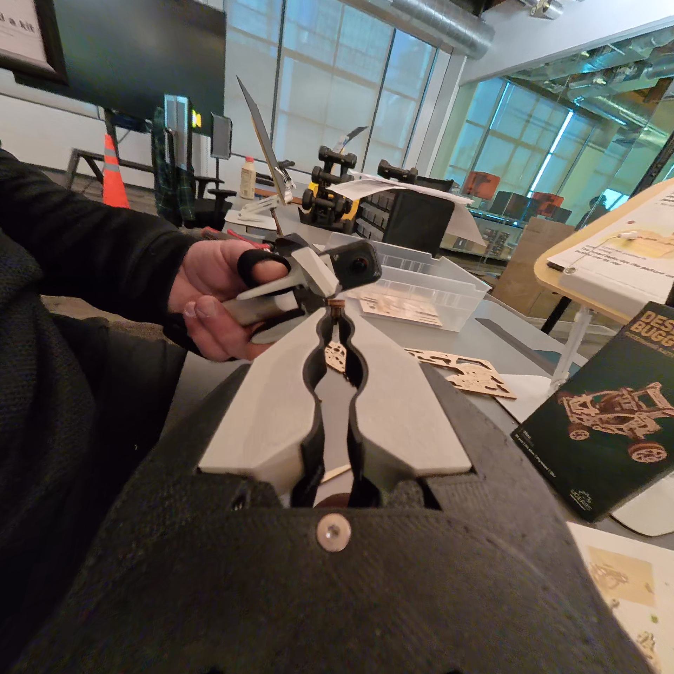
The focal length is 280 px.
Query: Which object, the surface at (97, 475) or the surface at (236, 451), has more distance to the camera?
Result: The surface at (97, 475).
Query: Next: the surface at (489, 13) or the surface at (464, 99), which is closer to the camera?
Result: The surface at (489, 13).
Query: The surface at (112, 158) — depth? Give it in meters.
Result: Approx. 2.72 metres.
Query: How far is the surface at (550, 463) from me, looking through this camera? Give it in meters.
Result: Approx. 0.28 metres.
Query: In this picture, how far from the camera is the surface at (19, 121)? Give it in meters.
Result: Approx. 3.31 metres.
